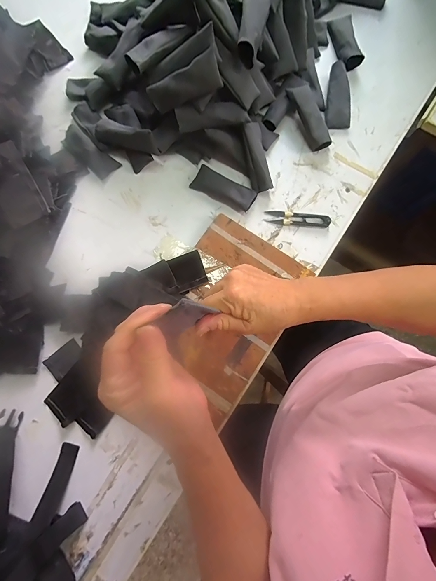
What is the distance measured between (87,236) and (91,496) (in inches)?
14.90

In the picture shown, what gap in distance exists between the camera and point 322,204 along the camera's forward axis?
470 millimetres

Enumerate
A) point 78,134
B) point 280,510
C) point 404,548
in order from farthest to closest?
point 78,134, point 280,510, point 404,548

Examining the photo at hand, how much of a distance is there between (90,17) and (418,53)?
599 mm

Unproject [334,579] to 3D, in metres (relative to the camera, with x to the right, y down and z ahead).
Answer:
(0.080, 0.197, 0.197)

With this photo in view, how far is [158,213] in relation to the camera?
47.1 centimetres

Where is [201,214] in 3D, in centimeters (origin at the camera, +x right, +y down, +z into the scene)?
(-2.6, -12.4, 46.8)

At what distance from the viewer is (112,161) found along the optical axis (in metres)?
0.483

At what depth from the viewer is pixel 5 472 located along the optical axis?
0.367 meters

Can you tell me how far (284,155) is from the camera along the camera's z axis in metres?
0.486

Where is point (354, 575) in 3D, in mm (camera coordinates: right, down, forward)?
(93, 193, 196)

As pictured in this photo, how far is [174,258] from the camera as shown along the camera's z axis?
0.439 metres

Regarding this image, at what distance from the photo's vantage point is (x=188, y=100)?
0.410m

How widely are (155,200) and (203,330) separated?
0.924 ft

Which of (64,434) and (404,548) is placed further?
(64,434)

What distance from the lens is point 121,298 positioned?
1.391 ft

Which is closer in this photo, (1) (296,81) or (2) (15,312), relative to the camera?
(2) (15,312)

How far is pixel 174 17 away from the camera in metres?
0.403

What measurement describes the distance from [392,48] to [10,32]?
67.4 cm

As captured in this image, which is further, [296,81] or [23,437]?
[296,81]

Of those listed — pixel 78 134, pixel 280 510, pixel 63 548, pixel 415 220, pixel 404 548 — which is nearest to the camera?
pixel 404 548

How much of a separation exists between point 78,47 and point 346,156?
53.0 centimetres

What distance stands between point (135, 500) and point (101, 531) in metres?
0.059
